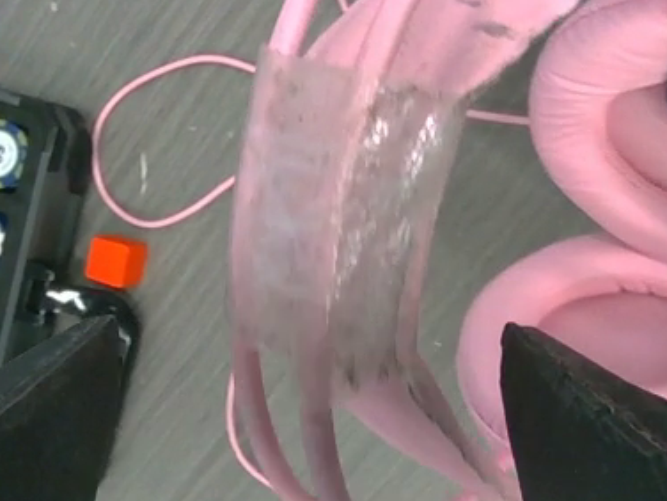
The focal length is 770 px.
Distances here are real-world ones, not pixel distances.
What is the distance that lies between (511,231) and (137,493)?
0.278 m

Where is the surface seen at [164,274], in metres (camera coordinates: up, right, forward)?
(-0.014, -0.103, 0.465)

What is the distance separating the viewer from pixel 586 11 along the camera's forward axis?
0.211 meters

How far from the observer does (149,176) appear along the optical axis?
46.5cm

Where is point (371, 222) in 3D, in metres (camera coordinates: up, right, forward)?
(0.004, 0.006, 0.114)

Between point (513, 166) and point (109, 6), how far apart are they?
10.37 inches

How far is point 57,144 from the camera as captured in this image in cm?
42.5

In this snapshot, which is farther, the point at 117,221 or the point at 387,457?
the point at 117,221

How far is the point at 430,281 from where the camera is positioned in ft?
1.384

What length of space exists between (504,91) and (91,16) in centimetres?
25.7

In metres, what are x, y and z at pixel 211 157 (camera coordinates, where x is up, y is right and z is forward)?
(0.055, -0.072, 0.453)

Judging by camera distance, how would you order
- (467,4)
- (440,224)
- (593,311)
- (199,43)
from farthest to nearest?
(199,43) > (440,224) > (593,311) > (467,4)

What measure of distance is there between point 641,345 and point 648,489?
0.171 meters

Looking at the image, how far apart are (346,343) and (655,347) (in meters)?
0.157

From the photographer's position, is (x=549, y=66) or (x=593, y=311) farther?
(x=593, y=311)

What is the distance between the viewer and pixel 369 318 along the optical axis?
0.392 ft

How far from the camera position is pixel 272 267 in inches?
4.61

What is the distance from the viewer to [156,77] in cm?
46.1

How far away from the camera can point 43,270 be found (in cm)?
43.0

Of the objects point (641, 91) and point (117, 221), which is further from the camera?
point (117, 221)

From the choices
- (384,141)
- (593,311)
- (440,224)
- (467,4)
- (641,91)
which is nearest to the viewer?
(384,141)

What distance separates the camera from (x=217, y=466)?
1.512 ft
